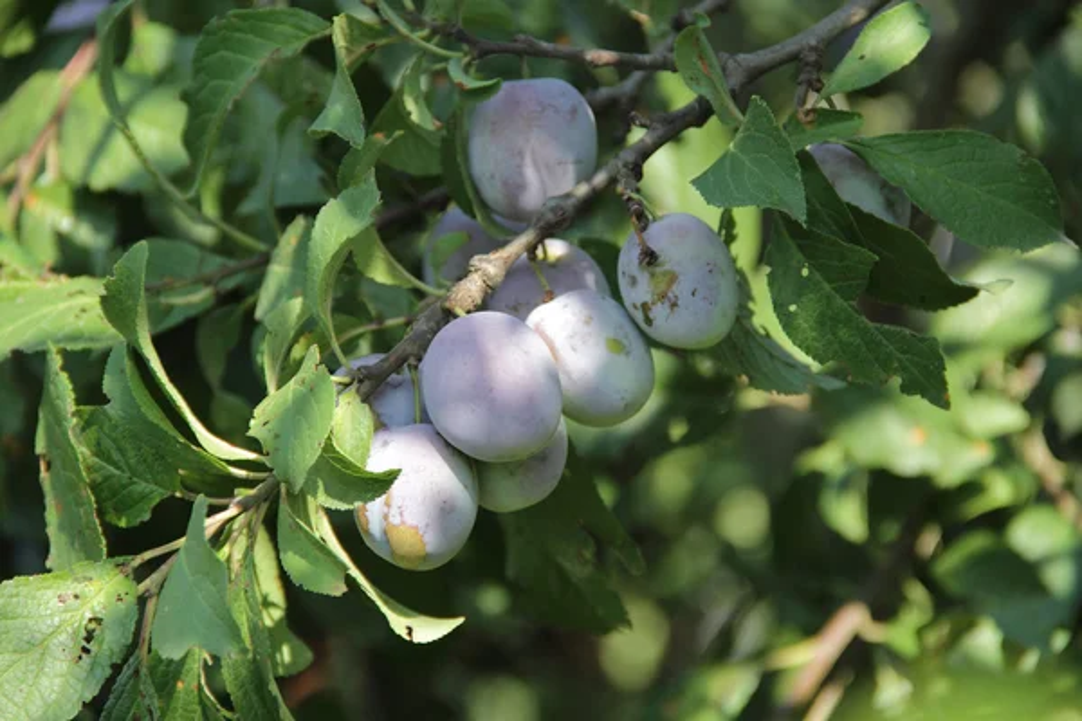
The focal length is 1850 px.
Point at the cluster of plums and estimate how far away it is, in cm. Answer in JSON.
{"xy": [531, 336], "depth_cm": 47.0}
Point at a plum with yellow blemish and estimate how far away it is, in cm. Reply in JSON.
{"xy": [419, 500], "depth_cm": 45.8}
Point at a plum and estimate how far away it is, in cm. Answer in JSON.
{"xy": [491, 388], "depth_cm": 45.3}
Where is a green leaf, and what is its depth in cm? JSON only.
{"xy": [64, 476], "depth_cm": 49.1}
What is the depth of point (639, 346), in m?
0.488
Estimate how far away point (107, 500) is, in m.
0.495
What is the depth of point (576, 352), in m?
0.478
